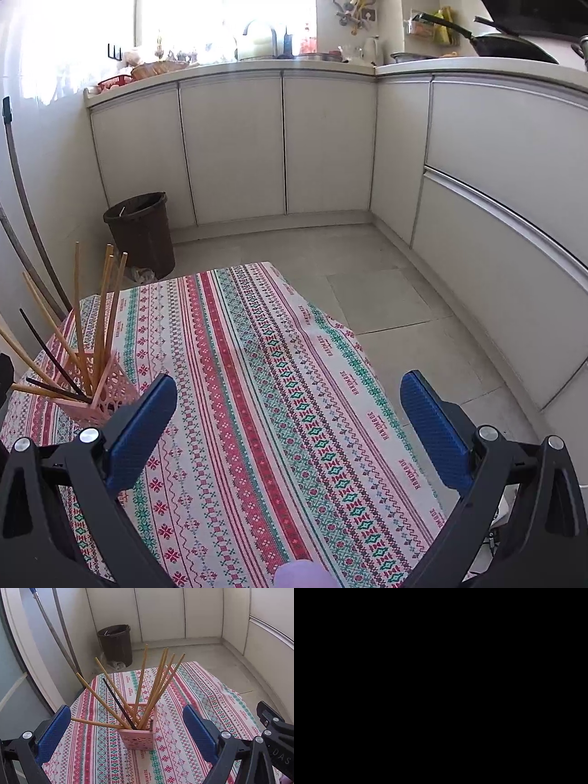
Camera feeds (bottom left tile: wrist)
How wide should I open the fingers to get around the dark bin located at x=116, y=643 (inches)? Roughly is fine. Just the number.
9
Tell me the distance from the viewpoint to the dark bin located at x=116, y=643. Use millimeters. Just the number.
964
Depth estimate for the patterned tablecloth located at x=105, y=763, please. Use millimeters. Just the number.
267
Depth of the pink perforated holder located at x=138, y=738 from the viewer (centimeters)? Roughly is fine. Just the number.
25
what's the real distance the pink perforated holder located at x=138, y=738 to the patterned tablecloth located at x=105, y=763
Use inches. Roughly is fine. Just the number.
5
